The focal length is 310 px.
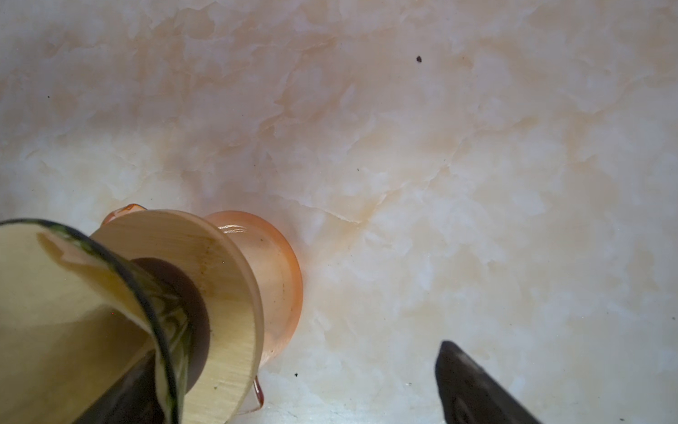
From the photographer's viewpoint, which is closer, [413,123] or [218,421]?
[218,421]

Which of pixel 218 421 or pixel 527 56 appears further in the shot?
pixel 527 56

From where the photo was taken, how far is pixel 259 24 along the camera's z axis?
229 mm

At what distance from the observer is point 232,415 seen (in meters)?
0.128

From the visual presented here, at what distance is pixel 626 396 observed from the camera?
0.719ft

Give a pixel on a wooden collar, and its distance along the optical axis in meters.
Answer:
(226, 296), 0.126 meters

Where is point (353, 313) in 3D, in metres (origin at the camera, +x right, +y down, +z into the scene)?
(0.008, 0.067, 0.225)

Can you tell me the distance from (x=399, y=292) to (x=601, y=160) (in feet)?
0.503

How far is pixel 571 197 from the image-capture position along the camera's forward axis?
0.724 ft

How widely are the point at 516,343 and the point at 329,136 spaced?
0.588 ft

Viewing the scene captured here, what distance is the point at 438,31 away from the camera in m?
0.224

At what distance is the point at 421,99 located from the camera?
8.83 inches

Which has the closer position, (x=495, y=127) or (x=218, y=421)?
(x=218, y=421)

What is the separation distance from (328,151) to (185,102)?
0.124 meters

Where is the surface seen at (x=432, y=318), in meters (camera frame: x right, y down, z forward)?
(0.061, 0.066, 0.223)

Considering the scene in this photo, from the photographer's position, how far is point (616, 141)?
0.220 metres

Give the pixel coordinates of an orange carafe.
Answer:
[278,277]

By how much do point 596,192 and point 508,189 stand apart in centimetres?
5.2

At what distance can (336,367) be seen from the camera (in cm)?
22.5
